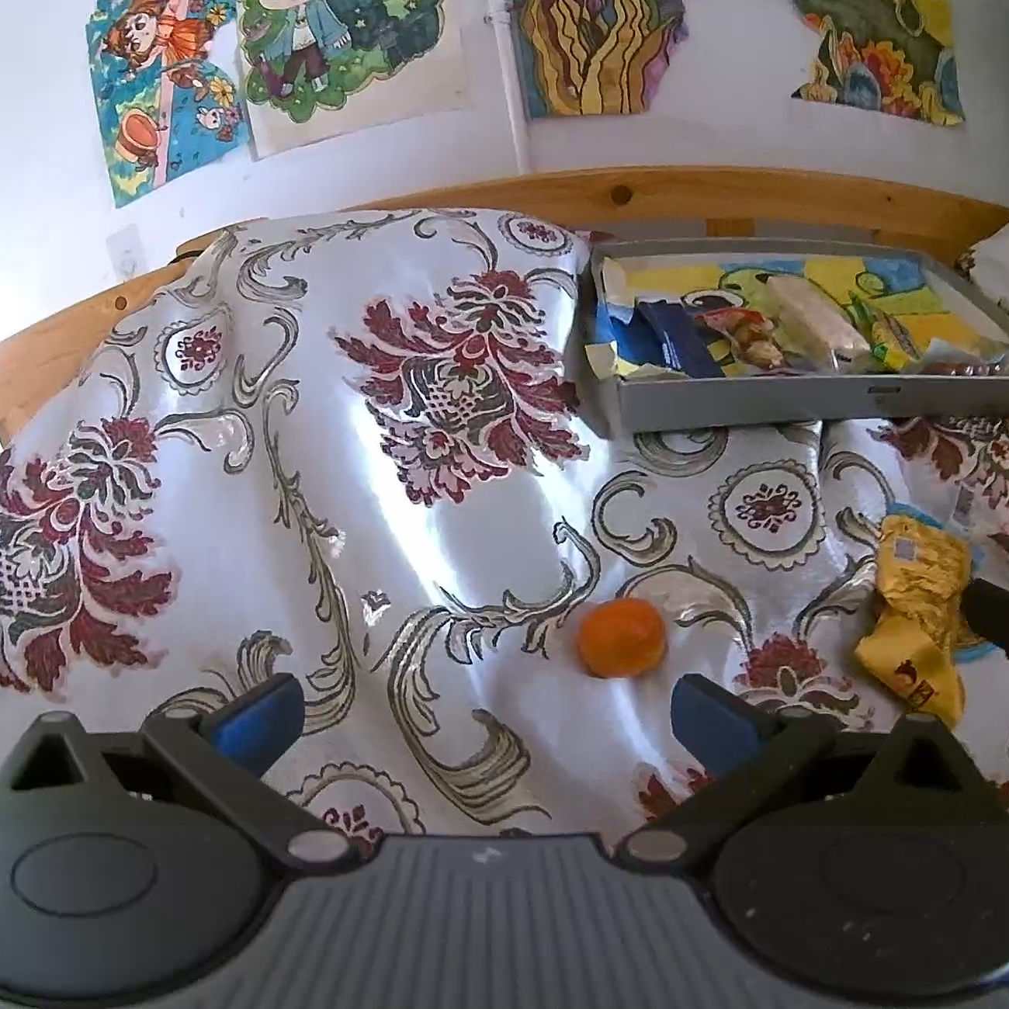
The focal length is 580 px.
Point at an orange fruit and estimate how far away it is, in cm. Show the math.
Position in the image: (620, 639)
Opposite edges: (573, 639), (668, 636)
Size in pixels = √((668 − 573)² + (639 − 636)²) = 95 px
True size ≈ 4.2 cm
Depth = focal length × true size ÷ size in pixels = 580 × 4.2 ÷ 95 = 25.6 cm
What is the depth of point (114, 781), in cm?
6.4
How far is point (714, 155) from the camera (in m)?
0.47
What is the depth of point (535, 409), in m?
0.33
